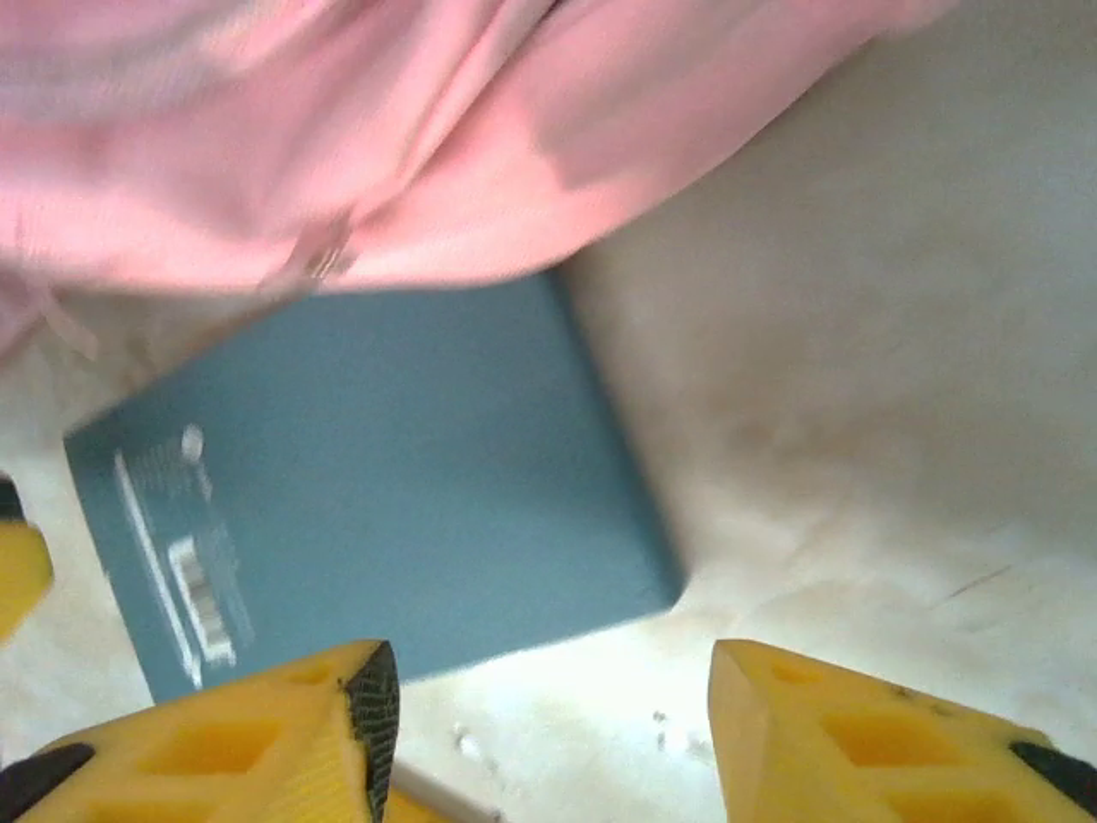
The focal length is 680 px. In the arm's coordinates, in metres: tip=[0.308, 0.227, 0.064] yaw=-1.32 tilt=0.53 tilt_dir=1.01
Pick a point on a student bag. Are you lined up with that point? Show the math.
Student bag: at (345, 139)
Going straight down, the gripper lands at: (629, 584)
Offset right in the image: about -0.031 m
Offset up in the image: about 0.075 m
Image right, in the arm's axes = (cos(yaw), sin(yaw)) = (cos(-1.32), sin(-1.32)) = (0.248, -0.969)
Image up, in the arm's axes = (-sin(yaw), cos(yaw)) = (0.969, 0.248)
Move = offset right * image right + offset up * image up = -0.031 * (0.248, -0.969) + 0.075 * (0.969, 0.248) = (0.065, 0.049) m
Goal = tip + move = (0.308, 0.227) + (0.065, 0.049) = (0.373, 0.276) m
Distance to move = sqrt(0.065^2 + 0.049^2) = 0.081 m
Lined up (within 0.02 m)? 0.081 >= 0.02, so no
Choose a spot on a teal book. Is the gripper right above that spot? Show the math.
Teal book: at (396, 482)
Going straight down, the gripper lands at: (629, 584)
Offset right in the image: about -0.052 m
Offset up in the image: about 0.018 m
Image right, in the arm's axes = (cos(yaw), sin(yaw)) = (cos(-1.32), sin(-1.32)) = (0.248, -0.969)
Image up, in the arm's axes = (-sin(yaw), cos(yaw)) = (0.969, 0.248)
Move = offset right * image right + offset up * image up = -0.052 * (0.248, -0.969) + 0.018 * (0.969, 0.248) = (0.005, 0.055) m
Goal = tip + move = (0.308, 0.227) + (0.005, 0.055) = (0.313, 0.282) m
Distance to move = sqrt(0.005^2 + 0.055^2) = 0.055 m
Lined up (within 0.02 m)? 0.055 >= 0.02, so no
